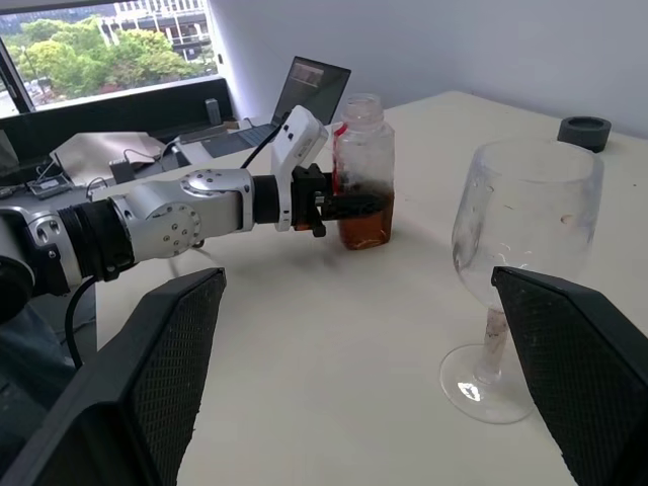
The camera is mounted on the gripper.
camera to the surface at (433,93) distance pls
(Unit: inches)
35.8

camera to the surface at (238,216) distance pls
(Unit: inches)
14.5

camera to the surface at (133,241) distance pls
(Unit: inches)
12.7

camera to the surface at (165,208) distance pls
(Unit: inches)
12.9

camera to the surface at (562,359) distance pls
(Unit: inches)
2.9

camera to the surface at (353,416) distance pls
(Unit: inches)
11.1

